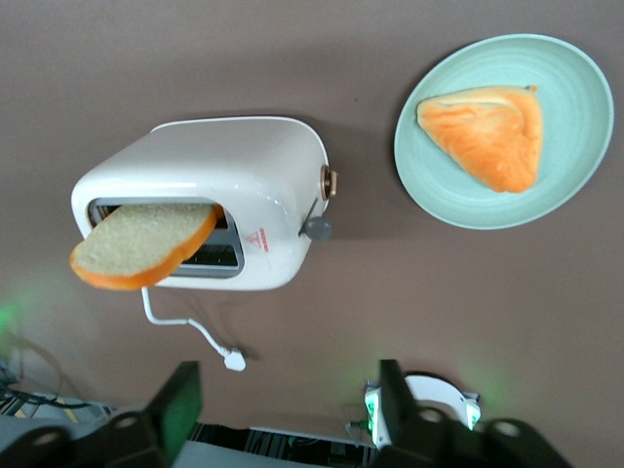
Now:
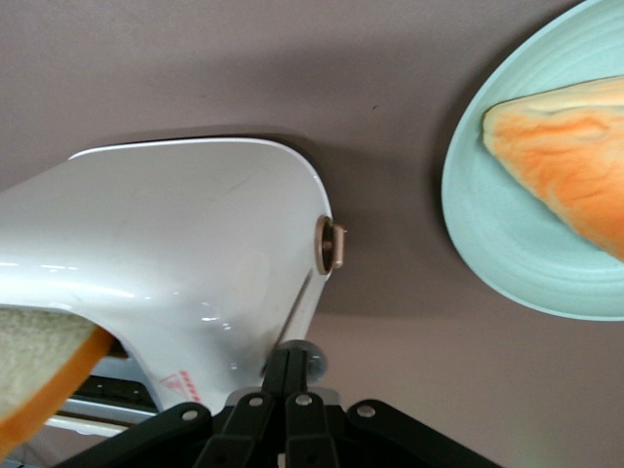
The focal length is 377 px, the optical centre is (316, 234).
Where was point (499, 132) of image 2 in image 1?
[424, 115]
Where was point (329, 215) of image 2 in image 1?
[327, 165]
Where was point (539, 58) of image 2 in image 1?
[444, 75]
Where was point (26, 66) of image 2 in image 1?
[128, 67]
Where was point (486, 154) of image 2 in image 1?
[419, 128]
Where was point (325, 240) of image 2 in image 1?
[325, 179]
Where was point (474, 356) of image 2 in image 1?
[419, 265]
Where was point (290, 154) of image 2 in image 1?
[305, 127]
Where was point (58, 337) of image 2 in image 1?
[191, 217]
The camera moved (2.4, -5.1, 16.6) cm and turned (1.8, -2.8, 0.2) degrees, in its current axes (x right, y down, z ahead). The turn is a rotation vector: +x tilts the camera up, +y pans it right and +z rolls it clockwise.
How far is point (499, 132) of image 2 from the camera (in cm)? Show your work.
In image 1: (424, 115)
Lens distortion: small
With the camera's turn undone = (424, 115) rotated by (-1.8, 2.8, -0.2) degrees = (443, 126)
Shift in x = 443 - 499 = -56 px
Pixels from centre = 443 - 316 = 127 px
Depth = (focal length × move right - pixels from centre × move ahead) / shift = (377 × 2.4 - 127 × 16.6) / (-56) = (904.8 - 2108.2) / (-56) = -1203.4 / (-56) = 21.5 cm
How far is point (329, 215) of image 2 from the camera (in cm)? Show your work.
In image 1: (327, 165)
Lens distortion: small
With the camera's turn undone = (327, 165) rotated by (-1.8, 2.8, -0.2) degrees = (345, 177)
Shift in y = 177 - 215 = -38 px
Pixels from centre = 177 - 234 = -57 px
Depth = (focal length × move down - pixels from centre × move ahead) / shift = (377 × (-5.1) - (-57) × 16.6) / (-38) = (-1922.7 - (-946.2)) / (-38) = -976.5 / (-38) = 25.7 cm
